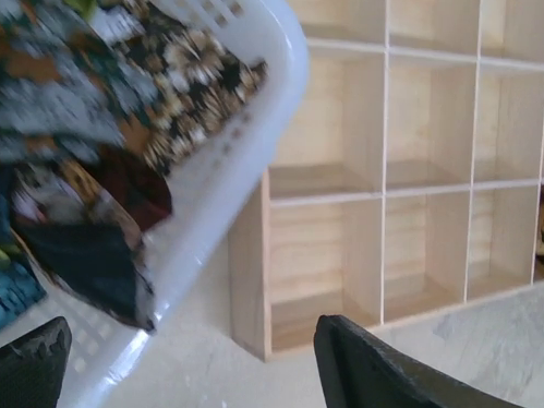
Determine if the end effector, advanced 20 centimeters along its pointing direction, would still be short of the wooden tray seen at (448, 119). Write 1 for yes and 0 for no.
1
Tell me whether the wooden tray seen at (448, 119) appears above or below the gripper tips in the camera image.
above
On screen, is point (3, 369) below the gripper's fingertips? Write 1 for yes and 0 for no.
1
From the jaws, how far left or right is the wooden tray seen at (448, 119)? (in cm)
21.2 centimeters right
